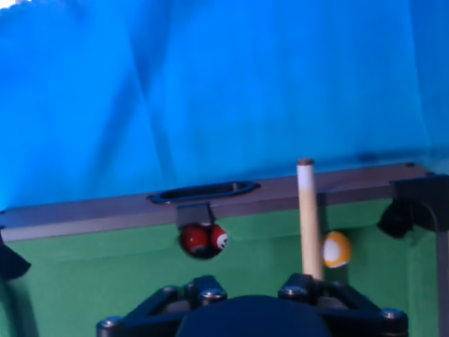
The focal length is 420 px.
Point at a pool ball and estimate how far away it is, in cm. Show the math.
Position in the image: (337, 243)
Edges: (337, 232), (337, 267)
Size in the image = 267 - 232 = 35 px
Actual size ≈ 2.4 cm
Distance from the camera = focal length * actual size / size in the image = 420 * 2.4 / 35 = 28.8 cm
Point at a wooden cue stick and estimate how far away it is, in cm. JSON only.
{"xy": [306, 176], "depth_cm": 26.8}
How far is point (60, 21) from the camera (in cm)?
33.8
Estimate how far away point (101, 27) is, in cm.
33.9
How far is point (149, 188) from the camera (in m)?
0.363
